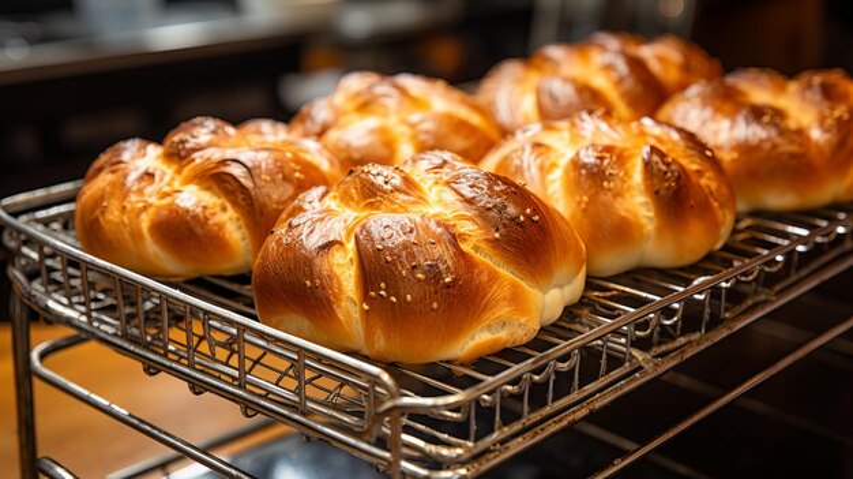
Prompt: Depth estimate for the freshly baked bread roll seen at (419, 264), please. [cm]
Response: 56 centimetres

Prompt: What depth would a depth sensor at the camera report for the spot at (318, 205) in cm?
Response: 61 centimetres

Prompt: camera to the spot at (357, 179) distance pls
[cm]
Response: 60 centimetres

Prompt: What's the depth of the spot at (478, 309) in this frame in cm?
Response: 57 centimetres

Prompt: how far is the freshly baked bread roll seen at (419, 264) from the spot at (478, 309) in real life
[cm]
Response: 3 centimetres

